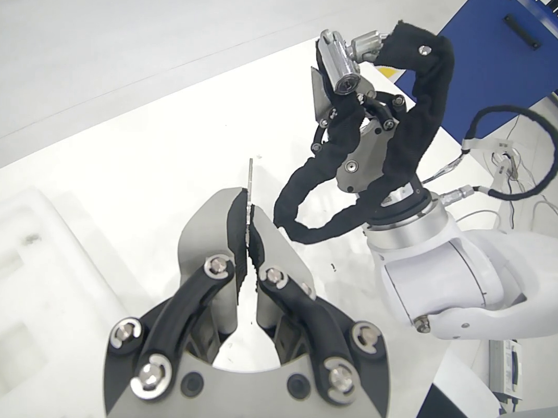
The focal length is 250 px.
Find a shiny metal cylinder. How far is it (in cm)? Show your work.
Position in the image: (342, 71)
Opposite edges: (324, 66), (349, 56)
Span in the image = sqrt((349 - 324)^2 + (66 - 56)^2) = 27 px
Actual span ≈ 1.7 cm
Distance from the camera = focal length * actual span / span in the image = 250 * 1.7 / 27 = 15.7 cm
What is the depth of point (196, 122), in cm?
41.1
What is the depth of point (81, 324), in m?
0.229
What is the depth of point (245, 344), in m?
0.292
